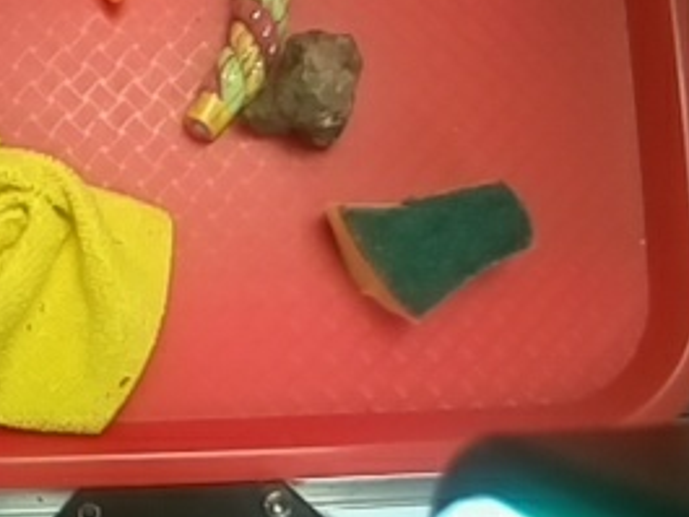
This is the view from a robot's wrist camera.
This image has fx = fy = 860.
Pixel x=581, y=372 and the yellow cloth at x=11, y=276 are 198 millimeters apart.
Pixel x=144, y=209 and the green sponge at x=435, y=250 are 92 millimeters apart.
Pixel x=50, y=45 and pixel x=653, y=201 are 219 millimeters apart.
